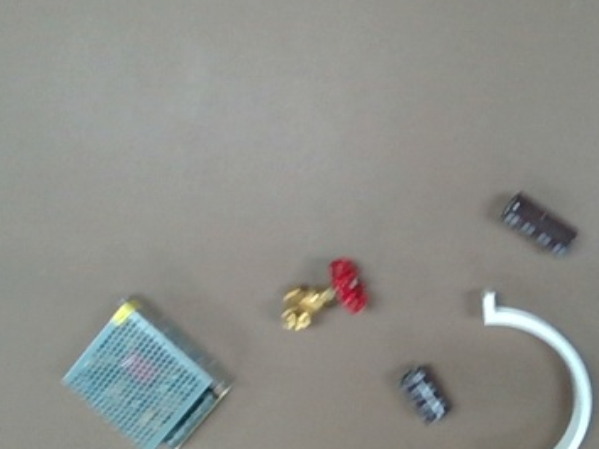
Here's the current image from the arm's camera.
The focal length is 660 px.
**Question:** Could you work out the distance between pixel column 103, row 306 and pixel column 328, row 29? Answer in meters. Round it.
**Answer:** Around 0.34 m.

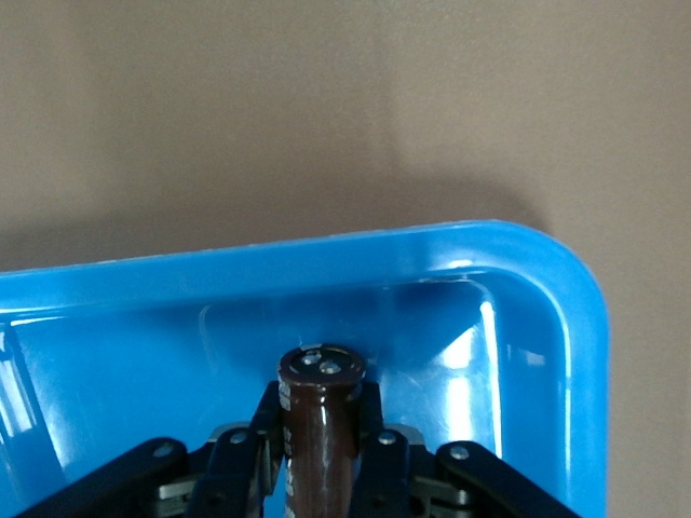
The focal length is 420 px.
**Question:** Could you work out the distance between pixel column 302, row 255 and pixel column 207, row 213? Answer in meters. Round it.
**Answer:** Around 0.05 m.

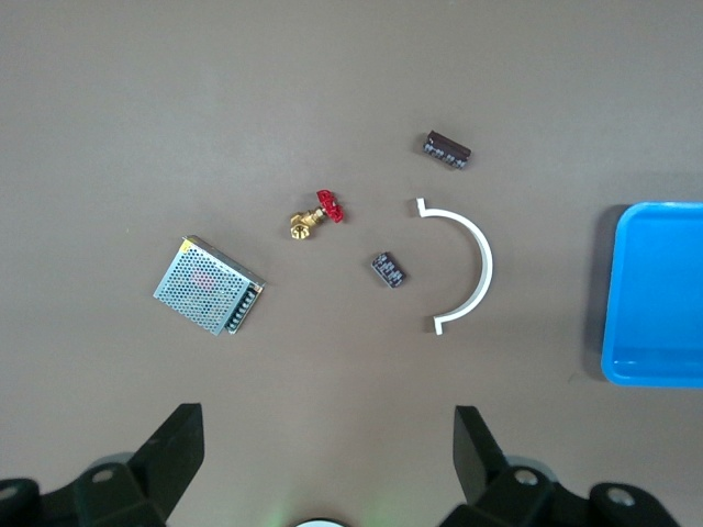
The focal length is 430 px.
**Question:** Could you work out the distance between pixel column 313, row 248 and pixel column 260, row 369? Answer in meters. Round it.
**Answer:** Around 0.21 m.

